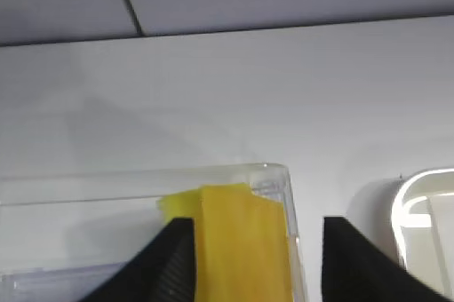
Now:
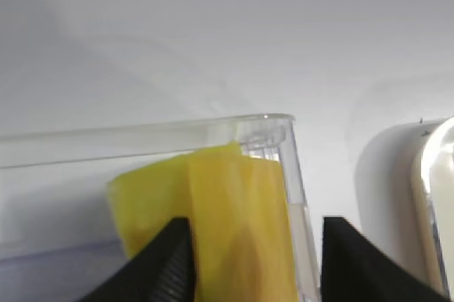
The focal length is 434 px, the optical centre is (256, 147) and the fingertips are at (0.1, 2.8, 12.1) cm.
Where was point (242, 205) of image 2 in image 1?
[245, 230]
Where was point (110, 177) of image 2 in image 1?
[154, 210]
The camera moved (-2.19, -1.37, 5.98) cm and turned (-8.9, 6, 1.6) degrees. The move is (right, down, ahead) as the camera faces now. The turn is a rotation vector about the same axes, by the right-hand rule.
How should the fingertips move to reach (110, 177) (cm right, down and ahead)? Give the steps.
Same point in image 1: (154, 210)
Lens distortion: small
With the camera's turn undone = (154, 210) rotated by (8.9, -6, -1.6) degrees = (107, 146)
Parallax in y = 146 − 177 = -31 px
Pixels from centre = 146 − 147 = -1 px
Depth = (focal length × move down − pixels from centre × move ahead) / parallax = (434 × (-1.37) − (-1) × 5.98) / (-31) = (-594.58 − (-5.98)) / (-31) = -588.6 / (-31) = 19.0 cm
Right of the camera = (x − centre x) × depth / focal length = (110 − 256) × 19.0 / 434 = -6.4 cm
Down from the camera = (y − centre y) × depth / focal length = (177 − 147) × 19.0 / 434 = 1.3 cm
From the fingertips = (right, down, depth) − fingertips = (-6.4, 1.3, 19.0) − (0.1, 2.8, 12.1) = (-6.5, -1.5, 6.9) cm
Is that point where the fingertips would close? no
